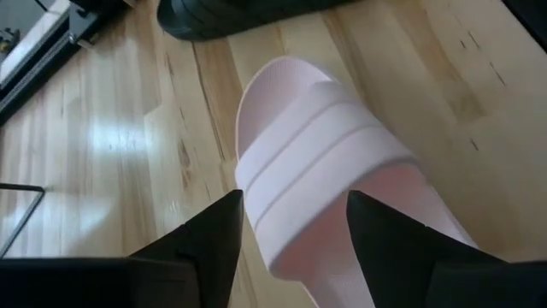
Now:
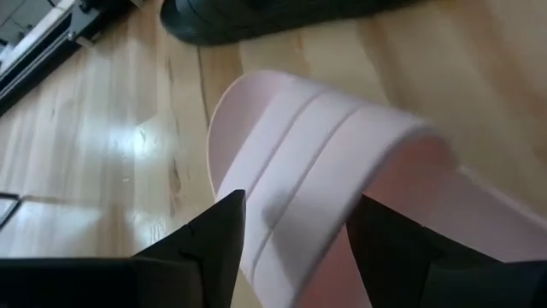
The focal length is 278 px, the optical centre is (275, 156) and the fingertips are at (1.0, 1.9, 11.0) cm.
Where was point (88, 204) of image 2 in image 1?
[108, 192]
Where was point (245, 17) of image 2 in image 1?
[232, 15]
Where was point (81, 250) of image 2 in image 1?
[108, 232]
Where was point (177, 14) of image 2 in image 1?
[173, 14]
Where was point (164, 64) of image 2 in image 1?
[163, 60]
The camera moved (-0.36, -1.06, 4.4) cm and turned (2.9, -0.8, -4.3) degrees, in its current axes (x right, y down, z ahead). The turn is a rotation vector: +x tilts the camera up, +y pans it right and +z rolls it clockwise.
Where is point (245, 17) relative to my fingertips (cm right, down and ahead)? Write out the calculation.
Match in image 1: (232, 15)
Lens distortion: small, but the parallax is too slight for a reliable depth
Depth by eye ≈ 19.9 cm
Right of the camera = (x − centre x) × depth / focal length = (245 − 275) × 19.9 / 278 = -2.1 cm
Down from the camera = (y − centre y) × depth / focal length = (17 − 156) × 19.9 / 278 = -9.9 cm
Offset = (right, down, depth) − fingertips = (-2.1, -9.9, 19.9) − (1.0, 1.9, 11.0) = (-3.1, -11.8, 8.9) cm
Between the fingers? no
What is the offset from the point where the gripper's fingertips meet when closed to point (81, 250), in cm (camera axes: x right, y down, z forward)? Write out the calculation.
Match in image 1: (108, 232)
Lens distortion: small
Corrected for the turn = (108, 232) rotated by (-2.9, 0.8, 4.3) degrees = (105, 234)
Shift in x = 105 − 81 = 24 px
Pixels from centre = 105 − 275 = -170 px
Depth = (focal length × move right − pixels from centre × move ahead) / shift = (278 × (-0.36) − (-170) × 4.4) / 24 = (-100.08 − (-748)) / 24 = 647.92 / 24 = 27.0 cm
Right of the camera ≈ -19.1 cm
Down from the camera ≈ 9.2 cm
Offset = (right, down, depth) − fingertips = (-19.1, 9.2, 27.0) − (1.0, 1.9, 11.0) = (-20.1, 7.3, 16.0) cm
Between the fingers? no
